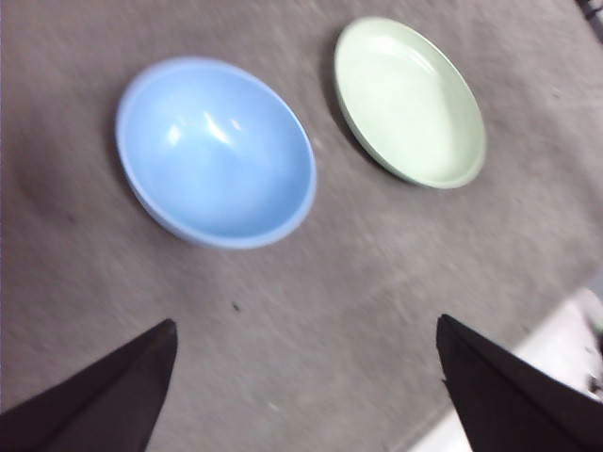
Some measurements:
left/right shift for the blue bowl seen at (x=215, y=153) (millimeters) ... left: 75
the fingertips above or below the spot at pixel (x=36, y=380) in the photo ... above
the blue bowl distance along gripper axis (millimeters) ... 231
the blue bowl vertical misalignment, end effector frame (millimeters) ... up: 7
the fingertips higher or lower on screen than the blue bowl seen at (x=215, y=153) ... lower
